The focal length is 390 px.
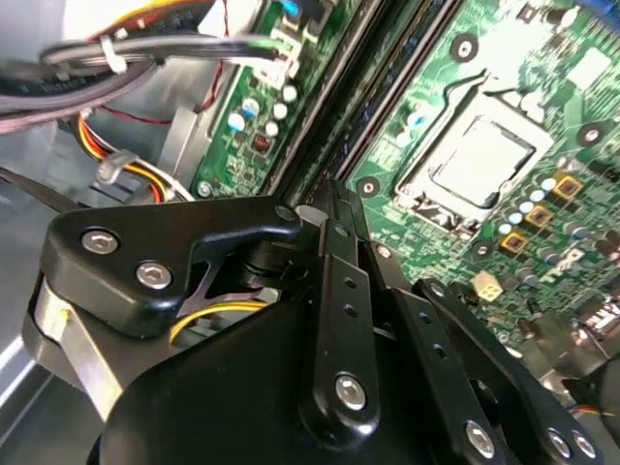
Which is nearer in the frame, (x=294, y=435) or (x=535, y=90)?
(x=294, y=435)

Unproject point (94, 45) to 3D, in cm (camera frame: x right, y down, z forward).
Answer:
(-6.6, -5.7, 11.6)

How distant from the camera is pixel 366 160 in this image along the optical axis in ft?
0.625

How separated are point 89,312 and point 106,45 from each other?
0.087 meters

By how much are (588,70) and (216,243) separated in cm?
17.6

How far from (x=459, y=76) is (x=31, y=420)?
0.824 feet

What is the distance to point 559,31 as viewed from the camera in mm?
157

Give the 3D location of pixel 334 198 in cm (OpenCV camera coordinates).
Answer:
(1.0, -1.2, 15.0)

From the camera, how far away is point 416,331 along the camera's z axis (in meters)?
0.088

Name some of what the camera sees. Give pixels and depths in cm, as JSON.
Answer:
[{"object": "socket", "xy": [480, 161], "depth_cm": 18.3}]

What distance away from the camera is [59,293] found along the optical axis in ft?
0.235

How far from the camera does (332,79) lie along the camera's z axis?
0.161 meters

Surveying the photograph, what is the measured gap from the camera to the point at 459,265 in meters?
0.220

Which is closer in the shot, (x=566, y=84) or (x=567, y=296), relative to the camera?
(x=566, y=84)

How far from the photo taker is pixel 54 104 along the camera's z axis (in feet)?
0.406

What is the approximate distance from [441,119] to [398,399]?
0.453ft

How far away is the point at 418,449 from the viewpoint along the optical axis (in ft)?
0.222

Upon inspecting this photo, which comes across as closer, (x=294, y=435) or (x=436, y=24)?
(x=294, y=435)
